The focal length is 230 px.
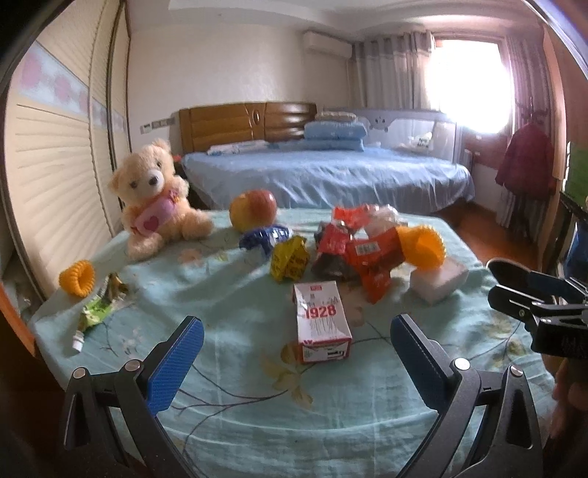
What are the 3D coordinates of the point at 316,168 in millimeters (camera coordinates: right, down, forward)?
(61, -270, 694)

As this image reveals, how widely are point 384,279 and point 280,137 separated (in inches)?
104.34

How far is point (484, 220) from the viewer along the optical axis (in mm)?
1720

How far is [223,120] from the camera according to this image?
205.4 centimetres

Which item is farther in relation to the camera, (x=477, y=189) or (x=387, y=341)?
(x=477, y=189)

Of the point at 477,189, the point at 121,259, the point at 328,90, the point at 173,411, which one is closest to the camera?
the point at 173,411

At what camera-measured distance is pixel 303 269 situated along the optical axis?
11.97 inches

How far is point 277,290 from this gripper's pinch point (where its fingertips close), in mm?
161

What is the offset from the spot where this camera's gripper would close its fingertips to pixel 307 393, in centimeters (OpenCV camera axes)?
(0.8, 8.5, 3.6)

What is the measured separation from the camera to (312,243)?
1.290ft

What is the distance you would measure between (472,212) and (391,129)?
1240mm

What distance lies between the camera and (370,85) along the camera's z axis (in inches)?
95.94

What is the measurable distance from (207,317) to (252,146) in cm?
211.4

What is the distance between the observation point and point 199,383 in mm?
170

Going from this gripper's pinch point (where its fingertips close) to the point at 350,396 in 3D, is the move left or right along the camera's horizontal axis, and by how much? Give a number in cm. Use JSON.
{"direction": "right", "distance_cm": 4.5}

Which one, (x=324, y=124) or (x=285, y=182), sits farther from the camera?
(x=324, y=124)

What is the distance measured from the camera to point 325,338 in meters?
0.184

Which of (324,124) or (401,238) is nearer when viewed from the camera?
(401,238)

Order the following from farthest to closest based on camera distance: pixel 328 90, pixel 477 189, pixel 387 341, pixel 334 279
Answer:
pixel 328 90
pixel 477 189
pixel 334 279
pixel 387 341

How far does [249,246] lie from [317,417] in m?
0.233

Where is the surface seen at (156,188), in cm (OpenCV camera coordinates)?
(-24.4, -11.1, 32.5)

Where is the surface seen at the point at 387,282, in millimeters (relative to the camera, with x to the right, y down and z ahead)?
(114, 38, 273)

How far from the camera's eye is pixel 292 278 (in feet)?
1.009

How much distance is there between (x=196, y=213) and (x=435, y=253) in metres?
0.419

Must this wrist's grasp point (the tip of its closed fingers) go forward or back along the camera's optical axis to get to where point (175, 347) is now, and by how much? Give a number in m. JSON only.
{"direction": "back", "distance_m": 0.054}

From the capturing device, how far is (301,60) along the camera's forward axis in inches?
87.66

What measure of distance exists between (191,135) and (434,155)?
235.3cm
